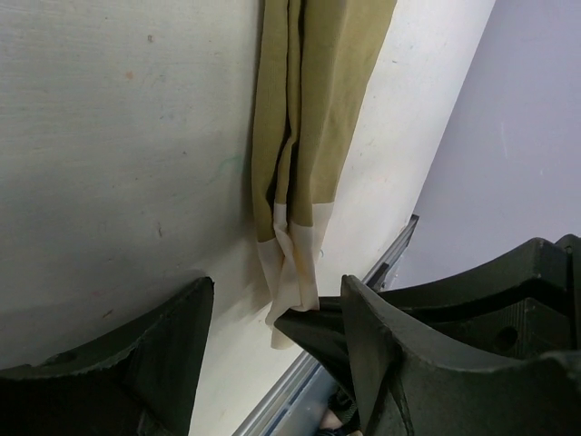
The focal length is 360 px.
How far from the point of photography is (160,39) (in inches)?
3.40

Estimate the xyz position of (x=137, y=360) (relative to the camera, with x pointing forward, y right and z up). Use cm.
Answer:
(7.6, -3.4, -3.0)

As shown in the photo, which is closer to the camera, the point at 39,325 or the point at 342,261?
the point at 39,325

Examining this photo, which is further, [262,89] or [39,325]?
[262,89]

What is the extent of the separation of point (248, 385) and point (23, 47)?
0.787 feet

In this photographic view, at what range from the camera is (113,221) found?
96 millimetres

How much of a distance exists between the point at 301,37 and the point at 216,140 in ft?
0.157

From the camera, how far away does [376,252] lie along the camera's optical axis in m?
0.489

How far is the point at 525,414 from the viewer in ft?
0.129

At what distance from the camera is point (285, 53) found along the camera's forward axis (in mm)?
121

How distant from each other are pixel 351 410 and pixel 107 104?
2.185ft

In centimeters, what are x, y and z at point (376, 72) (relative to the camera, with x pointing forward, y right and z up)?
(22.0, 5.0, 9.3)

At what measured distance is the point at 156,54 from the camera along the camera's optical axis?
0.286 ft

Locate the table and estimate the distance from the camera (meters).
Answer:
(109, 137), 0.085 meters

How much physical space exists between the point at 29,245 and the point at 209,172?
0.057 meters

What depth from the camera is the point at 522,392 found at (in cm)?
4.0

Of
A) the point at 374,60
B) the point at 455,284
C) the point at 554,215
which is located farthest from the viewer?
the point at 554,215

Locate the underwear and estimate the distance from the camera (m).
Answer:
(313, 100), 0.132 m

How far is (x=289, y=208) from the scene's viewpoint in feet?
0.504
